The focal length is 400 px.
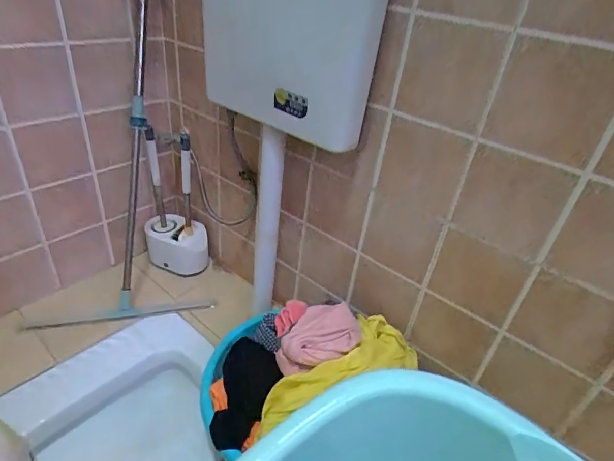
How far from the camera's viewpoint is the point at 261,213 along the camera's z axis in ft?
3.441

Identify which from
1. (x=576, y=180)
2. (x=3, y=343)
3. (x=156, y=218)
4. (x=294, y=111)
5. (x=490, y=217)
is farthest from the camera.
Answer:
(x=156, y=218)

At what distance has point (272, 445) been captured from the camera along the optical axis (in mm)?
424

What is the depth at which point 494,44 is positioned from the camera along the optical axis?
0.653 m

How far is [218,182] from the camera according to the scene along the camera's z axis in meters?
1.107

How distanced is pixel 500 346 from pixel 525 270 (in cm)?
16.8

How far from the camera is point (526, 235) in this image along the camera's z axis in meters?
0.627

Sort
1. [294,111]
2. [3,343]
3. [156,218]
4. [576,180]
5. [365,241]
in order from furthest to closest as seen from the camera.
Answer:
[156,218] > [3,343] > [365,241] > [294,111] > [576,180]

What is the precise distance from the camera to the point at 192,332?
3.474ft

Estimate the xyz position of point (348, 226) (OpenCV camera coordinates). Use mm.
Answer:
(90, -9, 875)

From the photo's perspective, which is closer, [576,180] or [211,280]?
[576,180]

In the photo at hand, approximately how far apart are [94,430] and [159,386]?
0.504 feet

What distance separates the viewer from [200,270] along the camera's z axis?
3.965ft

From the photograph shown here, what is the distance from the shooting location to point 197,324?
107.6 centimetres

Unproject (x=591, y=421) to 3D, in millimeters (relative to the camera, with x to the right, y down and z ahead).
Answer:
(462, 310, 655)

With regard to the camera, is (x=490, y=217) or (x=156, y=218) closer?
(x=490, y=217)

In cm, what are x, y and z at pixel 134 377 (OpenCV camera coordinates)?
(-40.6, 34.6, 95.1)

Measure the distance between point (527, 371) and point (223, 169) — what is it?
815 mm

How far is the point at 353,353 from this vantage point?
2.247ft

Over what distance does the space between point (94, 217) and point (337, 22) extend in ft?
2.770

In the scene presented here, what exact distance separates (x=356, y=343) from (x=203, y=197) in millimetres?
677

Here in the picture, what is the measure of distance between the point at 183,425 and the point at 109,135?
29.61 inches

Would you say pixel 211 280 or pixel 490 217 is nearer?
pixel 490 217
